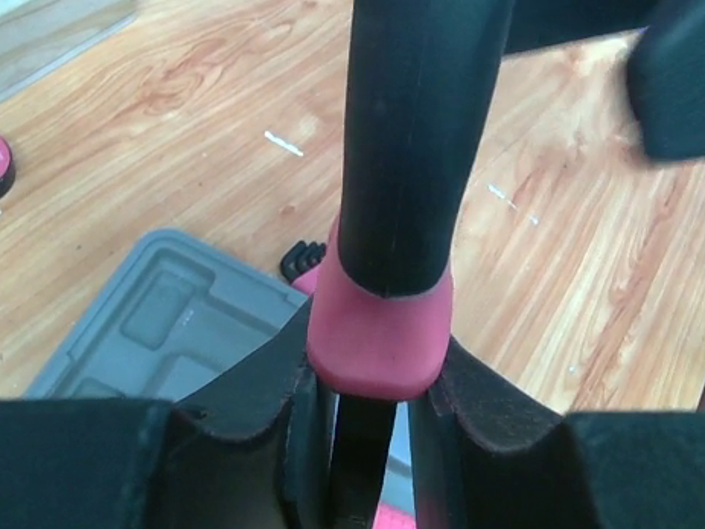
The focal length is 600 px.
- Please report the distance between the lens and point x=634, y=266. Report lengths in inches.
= 15.7
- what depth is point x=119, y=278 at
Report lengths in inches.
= 10.4
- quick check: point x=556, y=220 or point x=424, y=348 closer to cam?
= point x=424, y=348
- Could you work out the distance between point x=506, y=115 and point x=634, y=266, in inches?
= 5.6
